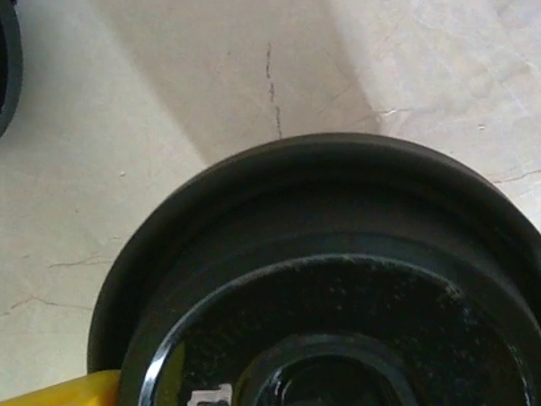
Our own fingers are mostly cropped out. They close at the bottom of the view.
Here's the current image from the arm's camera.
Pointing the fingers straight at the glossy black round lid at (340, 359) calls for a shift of 0.000 meters to the left and 0.015 meters up.
